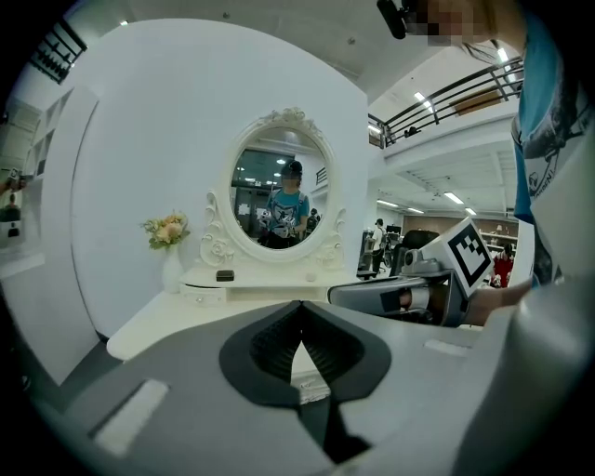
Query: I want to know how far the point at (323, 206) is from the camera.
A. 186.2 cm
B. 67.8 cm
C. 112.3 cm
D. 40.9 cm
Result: B
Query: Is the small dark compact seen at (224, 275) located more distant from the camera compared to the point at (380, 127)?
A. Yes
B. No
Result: B
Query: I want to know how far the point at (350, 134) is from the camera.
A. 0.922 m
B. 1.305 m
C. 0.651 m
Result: C
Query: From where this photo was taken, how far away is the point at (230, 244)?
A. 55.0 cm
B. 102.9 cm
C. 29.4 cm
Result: A
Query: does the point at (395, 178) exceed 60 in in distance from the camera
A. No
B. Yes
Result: B
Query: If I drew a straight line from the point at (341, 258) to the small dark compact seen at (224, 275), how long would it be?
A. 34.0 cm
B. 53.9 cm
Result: B
